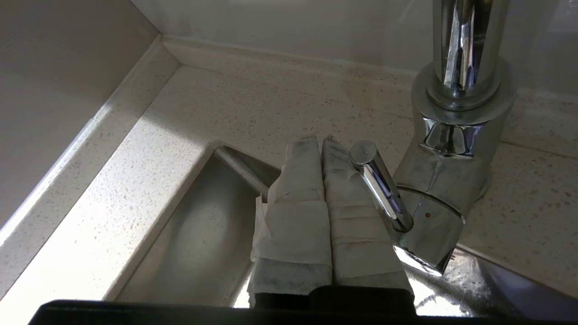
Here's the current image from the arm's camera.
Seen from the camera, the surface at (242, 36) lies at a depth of 274 mm.
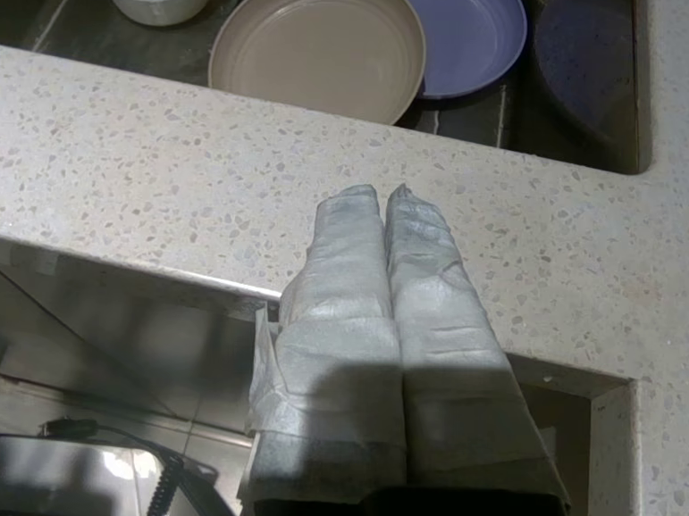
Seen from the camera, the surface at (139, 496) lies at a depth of 710 mm.
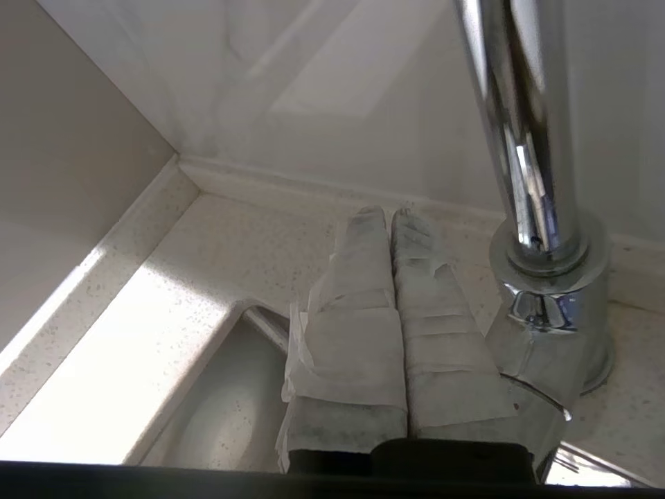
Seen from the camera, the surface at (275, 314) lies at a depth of 331 mm.
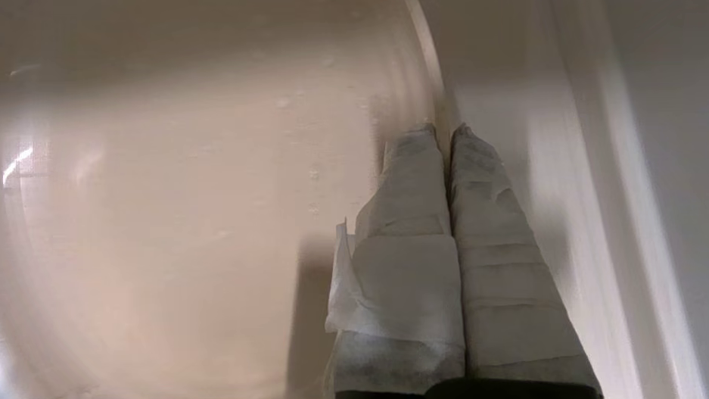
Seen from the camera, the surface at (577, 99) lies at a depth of 320 mm.
